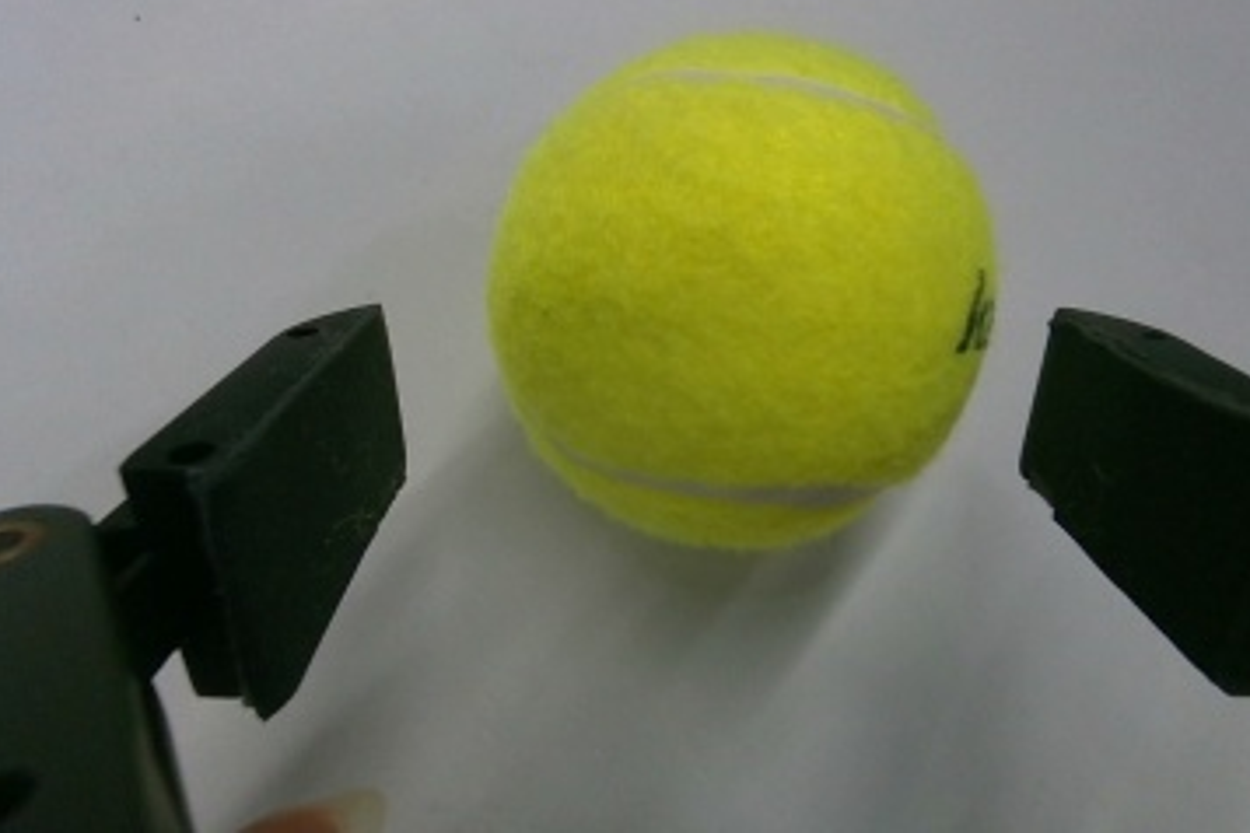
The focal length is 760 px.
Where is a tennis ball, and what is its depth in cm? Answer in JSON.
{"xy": [747, 288], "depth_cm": 7.5}
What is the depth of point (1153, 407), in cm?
7.7
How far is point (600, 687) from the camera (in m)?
0.113
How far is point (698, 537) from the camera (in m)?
0.094
